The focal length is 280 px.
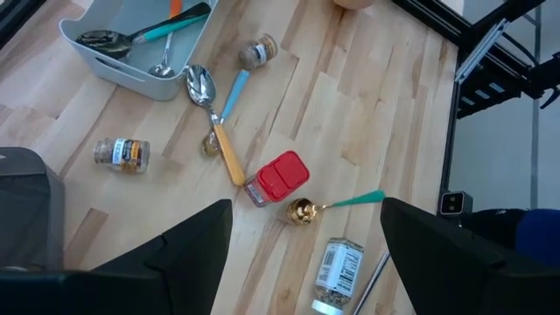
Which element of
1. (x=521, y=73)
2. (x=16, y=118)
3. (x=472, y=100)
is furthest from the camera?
(x=472, y=100)

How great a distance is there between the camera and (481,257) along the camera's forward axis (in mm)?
62

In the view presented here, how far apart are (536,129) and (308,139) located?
2617 mm

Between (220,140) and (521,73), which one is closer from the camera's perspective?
(220,140)

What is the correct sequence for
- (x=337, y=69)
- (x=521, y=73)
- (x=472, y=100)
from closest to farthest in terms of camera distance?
(x=337, y=69) → (x=521, y=73) → (x=472, y=100)

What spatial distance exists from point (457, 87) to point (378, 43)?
0.754ft

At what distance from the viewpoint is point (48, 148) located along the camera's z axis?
13.69 inches

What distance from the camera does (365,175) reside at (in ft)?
1.665

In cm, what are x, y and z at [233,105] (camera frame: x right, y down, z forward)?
(-7.7, -8.6, 44.4)

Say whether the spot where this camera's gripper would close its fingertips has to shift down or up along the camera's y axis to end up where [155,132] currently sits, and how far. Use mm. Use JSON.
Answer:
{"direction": "up", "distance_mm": 58}

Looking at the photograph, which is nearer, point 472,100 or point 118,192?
point 118,192

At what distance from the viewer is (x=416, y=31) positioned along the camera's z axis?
65.7 centimetres

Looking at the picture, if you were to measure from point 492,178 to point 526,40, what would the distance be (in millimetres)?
1678

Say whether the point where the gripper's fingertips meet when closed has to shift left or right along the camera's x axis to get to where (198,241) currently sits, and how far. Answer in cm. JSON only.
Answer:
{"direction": "left", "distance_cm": 3.2}

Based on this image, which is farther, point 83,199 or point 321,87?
point 321,87

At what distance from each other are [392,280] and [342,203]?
0.156 meters

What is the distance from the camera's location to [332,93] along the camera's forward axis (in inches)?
20.67

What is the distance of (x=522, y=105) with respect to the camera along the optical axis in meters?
2.223

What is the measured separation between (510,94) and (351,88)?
21.18 inches

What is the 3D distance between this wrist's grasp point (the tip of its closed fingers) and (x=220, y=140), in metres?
0.328

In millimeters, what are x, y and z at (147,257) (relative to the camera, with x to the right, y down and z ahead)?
(-30, 22, 63)

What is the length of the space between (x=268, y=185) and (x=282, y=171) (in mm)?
27

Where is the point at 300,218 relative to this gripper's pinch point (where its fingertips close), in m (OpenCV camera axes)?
(0.016, 0.066, 0.306)

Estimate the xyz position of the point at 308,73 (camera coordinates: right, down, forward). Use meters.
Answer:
(0.047, -0.157, 0.516)

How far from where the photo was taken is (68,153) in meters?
0.354

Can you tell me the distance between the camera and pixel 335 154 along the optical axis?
0.496m

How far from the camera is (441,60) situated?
0.666m
